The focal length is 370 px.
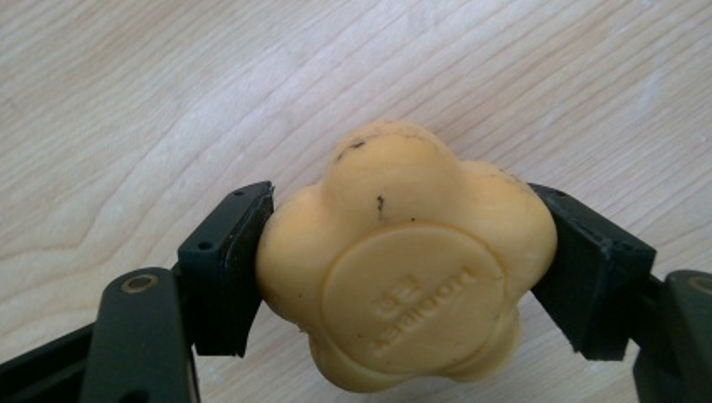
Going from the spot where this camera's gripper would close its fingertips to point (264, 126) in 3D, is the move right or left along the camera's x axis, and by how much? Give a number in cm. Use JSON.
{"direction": "left", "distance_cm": 4.2}

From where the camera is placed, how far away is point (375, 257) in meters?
0.06

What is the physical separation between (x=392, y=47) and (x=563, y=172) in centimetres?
7.7

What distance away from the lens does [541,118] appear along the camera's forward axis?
5.09 inches

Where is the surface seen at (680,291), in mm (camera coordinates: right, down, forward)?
(54, 15, 60)

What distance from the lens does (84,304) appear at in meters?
0.14

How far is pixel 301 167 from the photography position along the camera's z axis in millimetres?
131

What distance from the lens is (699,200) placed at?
0.439 ft

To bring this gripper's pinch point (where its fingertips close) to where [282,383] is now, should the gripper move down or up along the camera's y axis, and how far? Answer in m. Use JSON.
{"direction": "down", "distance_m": 0.066}

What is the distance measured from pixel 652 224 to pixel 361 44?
12.6cm

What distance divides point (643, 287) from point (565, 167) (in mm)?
75

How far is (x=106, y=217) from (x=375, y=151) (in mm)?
119

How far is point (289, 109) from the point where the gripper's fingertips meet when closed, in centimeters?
5.3

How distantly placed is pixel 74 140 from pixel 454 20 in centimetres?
13.9

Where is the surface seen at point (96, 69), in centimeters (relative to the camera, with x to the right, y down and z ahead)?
(-9.0, -4.6, 12.5)

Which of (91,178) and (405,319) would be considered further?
(91,178)

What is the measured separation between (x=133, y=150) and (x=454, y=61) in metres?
0.12

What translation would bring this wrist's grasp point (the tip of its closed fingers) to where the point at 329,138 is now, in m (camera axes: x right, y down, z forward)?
(-0.019, -0.030, 0.016)

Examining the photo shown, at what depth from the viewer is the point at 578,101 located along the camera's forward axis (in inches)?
5.06

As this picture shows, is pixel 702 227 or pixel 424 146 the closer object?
pixel 424 146

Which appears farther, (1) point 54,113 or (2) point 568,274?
(1) point 54,113

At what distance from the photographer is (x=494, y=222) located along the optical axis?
65 millimetres

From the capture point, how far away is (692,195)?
134mm

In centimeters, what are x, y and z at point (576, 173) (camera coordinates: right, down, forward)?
(8.1, -1.0, 13.3)

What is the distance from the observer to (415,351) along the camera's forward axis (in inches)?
2.71
